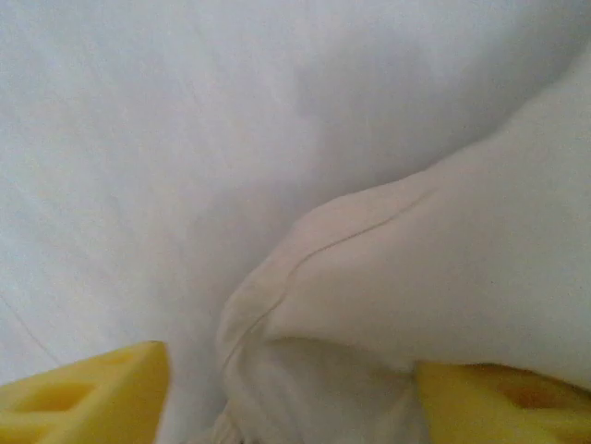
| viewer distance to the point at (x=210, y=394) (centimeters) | 11.4 |
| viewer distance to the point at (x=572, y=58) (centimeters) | 7.2 |
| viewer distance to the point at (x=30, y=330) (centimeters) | 11.9 |
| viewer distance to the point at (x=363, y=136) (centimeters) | 8.3 |
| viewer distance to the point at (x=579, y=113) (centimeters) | 7.0 |
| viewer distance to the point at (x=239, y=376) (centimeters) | 9.7 |
